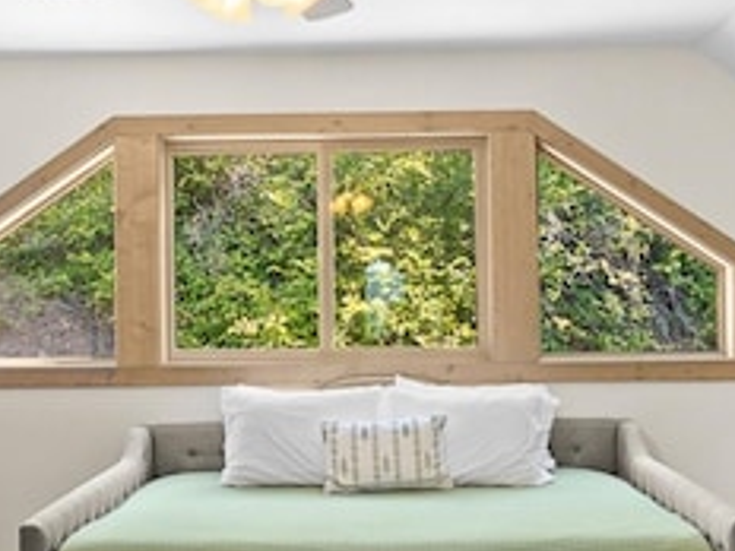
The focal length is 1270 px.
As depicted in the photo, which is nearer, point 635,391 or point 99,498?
point 99,498

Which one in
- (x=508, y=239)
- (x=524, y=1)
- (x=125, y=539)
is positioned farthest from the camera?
(x=508, y=239)

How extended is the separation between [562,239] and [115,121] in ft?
6.90

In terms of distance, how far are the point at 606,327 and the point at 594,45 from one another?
1.28 metres

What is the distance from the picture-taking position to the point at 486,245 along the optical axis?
581 cm

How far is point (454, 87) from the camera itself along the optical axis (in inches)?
227

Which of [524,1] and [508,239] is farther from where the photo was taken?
[508,239]

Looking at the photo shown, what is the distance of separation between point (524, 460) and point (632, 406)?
3.01 feet

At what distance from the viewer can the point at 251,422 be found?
5143mm

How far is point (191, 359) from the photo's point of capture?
19.1 ft

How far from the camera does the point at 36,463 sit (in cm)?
574

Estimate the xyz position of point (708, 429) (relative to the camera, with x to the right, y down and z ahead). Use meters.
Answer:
(1.53, 0.69, 5.70)

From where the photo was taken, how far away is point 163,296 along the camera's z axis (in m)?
5.79

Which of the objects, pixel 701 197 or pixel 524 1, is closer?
pixel 524 1

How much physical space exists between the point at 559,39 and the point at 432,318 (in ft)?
4.50

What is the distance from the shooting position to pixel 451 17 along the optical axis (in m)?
5.09

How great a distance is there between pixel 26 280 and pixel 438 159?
1.99m

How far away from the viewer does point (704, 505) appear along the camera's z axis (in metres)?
4.08

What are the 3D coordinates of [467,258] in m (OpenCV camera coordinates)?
(0.46, -0.08, 5.87)

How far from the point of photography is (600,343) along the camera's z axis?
19.1 ft

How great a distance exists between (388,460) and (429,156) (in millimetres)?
1653

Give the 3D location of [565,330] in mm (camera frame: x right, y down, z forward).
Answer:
(908, 256, 5815)

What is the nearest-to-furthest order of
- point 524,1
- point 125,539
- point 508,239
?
point 125,539 → point 524,1 → point 508,239
